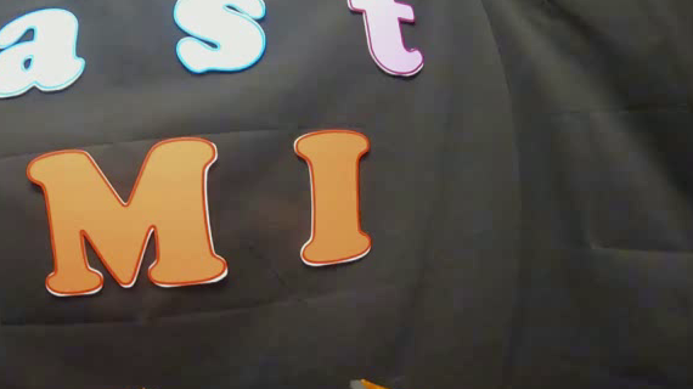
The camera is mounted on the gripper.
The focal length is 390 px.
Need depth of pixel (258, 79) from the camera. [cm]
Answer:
80.6 centimetres
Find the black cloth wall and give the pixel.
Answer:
(555, 207)
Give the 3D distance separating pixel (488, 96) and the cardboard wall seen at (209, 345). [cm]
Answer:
I can't tell, because I don't see any cardboard wall.
